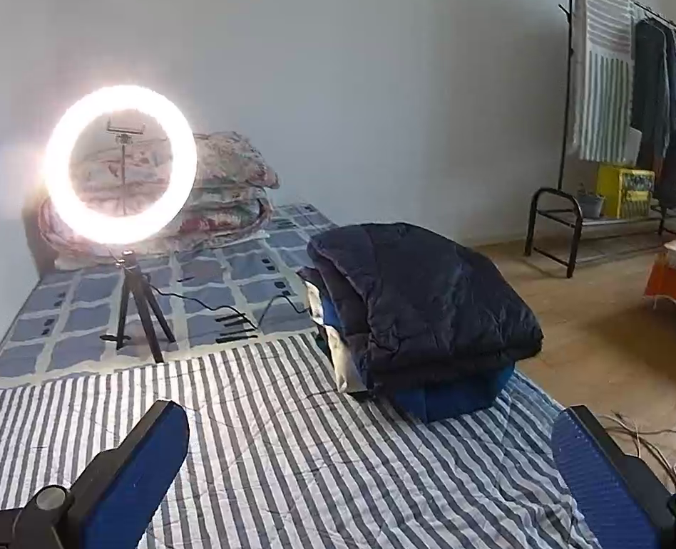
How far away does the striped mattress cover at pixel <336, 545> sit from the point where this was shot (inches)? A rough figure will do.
16 inches

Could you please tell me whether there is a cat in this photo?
No, there is no cat to be seen.

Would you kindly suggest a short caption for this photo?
Bedroom with folded bedding and gripper jaws

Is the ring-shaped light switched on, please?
Yes, it is glowing brightly.

